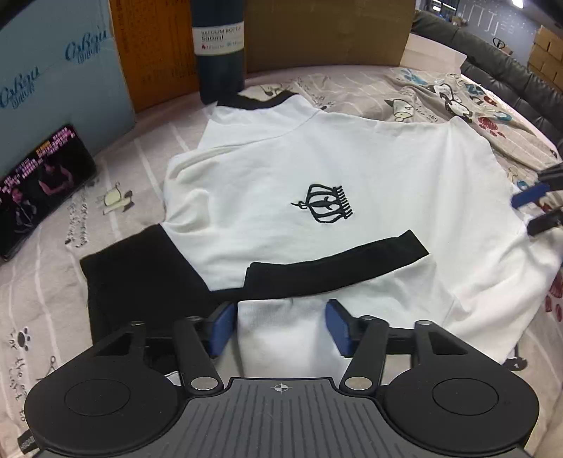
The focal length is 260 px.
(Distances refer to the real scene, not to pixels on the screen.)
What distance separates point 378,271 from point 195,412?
0.463 ft

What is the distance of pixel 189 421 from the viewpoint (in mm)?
45

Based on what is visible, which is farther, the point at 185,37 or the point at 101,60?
the point at 185,37

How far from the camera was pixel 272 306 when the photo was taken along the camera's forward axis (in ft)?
0.492

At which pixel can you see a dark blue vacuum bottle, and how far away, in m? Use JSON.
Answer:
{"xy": [220, 46], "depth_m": 0.250}

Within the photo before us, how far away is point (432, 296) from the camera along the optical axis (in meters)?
0.155

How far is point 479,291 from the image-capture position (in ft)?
0.532

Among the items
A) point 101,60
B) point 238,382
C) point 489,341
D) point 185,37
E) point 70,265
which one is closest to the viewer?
point 238,382

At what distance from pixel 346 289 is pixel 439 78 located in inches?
22.53

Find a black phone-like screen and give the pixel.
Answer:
(38,183)

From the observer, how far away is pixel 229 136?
0.273 meters

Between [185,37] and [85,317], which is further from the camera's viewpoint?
[185,37]

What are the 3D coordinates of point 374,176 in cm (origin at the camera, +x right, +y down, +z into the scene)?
(8.6, -6.2, 23.1)

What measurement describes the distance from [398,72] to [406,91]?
14.3 centimetres

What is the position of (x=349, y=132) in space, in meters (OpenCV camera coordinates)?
(0.071, -0.116, 0.255)

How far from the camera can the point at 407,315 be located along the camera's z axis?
0.142 m

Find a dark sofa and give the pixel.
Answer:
(510, 73)

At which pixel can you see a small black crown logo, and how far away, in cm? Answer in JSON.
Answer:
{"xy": [322, 203], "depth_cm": 20.3}

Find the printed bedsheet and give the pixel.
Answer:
(52, 282)

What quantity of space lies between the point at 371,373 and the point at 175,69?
419 millimetres

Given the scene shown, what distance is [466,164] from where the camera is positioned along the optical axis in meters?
0.257

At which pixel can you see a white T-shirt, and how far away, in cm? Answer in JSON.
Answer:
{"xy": [316, 169], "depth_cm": 22.3}

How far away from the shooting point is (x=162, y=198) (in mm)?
203
